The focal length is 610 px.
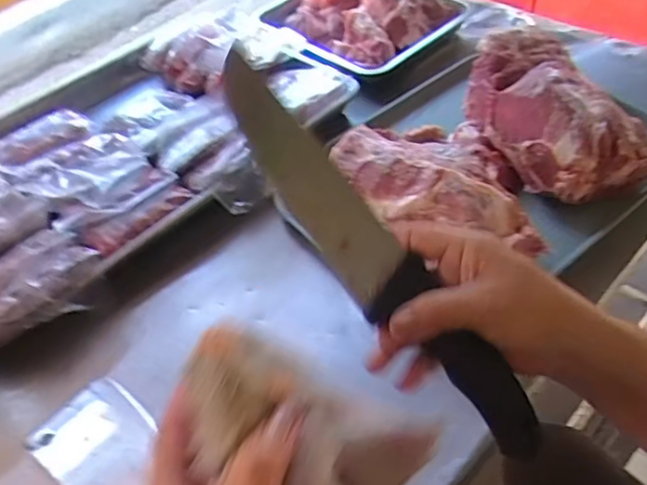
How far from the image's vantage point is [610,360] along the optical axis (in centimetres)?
34.0

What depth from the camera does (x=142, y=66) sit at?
1.018m

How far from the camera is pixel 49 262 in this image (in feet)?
2.190

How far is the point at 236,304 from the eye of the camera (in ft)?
2.270

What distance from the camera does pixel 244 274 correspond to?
71.7 cm

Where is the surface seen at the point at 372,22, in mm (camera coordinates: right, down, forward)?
(76, -340, 940)

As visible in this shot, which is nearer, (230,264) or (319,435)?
(319,435)

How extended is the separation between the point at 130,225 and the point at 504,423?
1.679 feet

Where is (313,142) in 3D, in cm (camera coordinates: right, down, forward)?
(-0.6, -6.5, 39.7)

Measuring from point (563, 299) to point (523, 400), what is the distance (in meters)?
0.068

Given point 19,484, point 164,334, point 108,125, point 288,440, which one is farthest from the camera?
point 108,125

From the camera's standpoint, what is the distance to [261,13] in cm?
105.0

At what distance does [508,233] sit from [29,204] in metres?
0.540

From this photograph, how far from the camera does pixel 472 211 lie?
59.3 centimetres

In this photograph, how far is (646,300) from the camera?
1144 millimetres

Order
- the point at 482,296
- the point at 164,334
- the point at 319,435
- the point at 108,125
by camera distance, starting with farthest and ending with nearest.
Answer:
1. the point at 108,125
2. the point at 164,334
3. the point at 482,296
4. the point at 319,435

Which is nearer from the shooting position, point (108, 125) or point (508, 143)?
point (508, 143)

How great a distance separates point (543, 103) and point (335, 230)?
41.2 cm

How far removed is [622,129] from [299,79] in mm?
433

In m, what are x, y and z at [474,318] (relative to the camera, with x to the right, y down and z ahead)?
(0.086, 0.043, 0.343)

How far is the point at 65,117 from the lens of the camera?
2.994ft

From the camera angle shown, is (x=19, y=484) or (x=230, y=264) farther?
(x=230, y=264)

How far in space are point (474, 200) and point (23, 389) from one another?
0.519m
